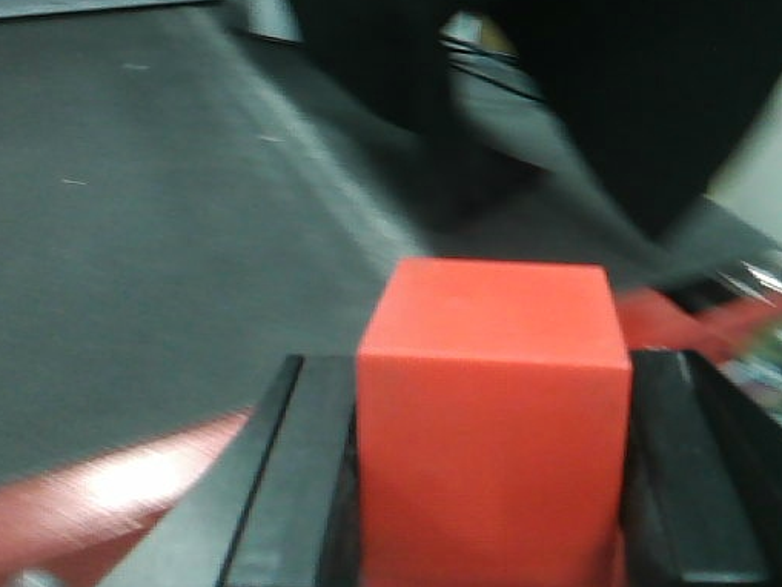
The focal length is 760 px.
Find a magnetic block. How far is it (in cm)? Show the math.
Location: (493, 383)
Endpoints: (359, 423), (626, 426)
Span in the image = √((626 − 359)² + (426 − 423)²) = 267 px
Actual span ≈ 3.2 cm
Distance = focal length × actual span ÷ span in the image = 760 × 3.2 ÷ 267 = 9.1 cm
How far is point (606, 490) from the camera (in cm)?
9.3
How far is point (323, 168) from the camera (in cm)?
66.3
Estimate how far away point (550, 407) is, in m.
0.090
